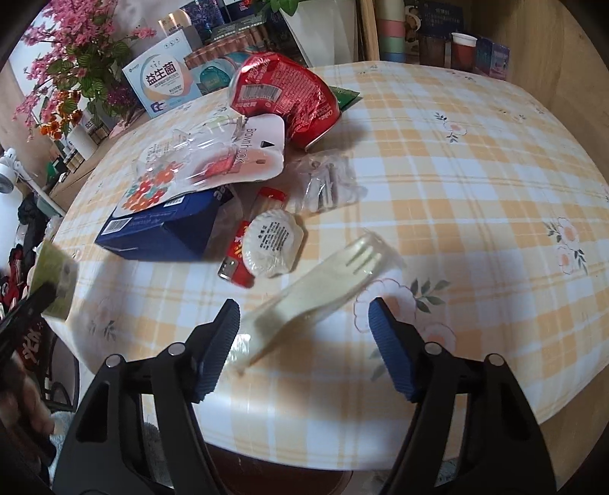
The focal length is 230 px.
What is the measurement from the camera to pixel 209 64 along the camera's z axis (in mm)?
404

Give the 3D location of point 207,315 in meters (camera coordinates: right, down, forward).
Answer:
(-0.070, 0.051, 0.153)

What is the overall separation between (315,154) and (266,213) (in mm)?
94

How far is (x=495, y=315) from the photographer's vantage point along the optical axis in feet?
0.360

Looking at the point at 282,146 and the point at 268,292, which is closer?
the point at 268,292

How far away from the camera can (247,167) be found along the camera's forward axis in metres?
0.156

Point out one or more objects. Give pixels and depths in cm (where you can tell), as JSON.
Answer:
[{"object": "blue box", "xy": [164, 229], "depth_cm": 13.0}, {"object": "small shell-shaped packet", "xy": [272, 244], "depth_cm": 15.3}, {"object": "flowered blister pack", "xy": [213, 160], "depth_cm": 16.7}, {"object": "crushed red can", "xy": [282, 99], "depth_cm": 18.5}, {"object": "wrapped plastic fork", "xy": [316, 289], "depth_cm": 13.5}, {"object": "brown bin", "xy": [267, 472]}]

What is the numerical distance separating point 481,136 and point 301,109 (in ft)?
0.697

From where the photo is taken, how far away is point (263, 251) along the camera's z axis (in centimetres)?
15.1

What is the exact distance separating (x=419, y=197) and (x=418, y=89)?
0.245 meters

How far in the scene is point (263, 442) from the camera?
0.342 ft

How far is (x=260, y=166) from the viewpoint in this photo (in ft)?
0.518

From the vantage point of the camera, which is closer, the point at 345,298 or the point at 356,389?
the point at 356,389

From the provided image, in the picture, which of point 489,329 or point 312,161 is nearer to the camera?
point 489,329

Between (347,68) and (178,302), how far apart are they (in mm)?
474

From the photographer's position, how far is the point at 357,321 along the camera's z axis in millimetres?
132

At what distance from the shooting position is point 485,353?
100mm

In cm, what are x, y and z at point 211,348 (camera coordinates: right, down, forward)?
(-3.5, 3.9, 7.7)
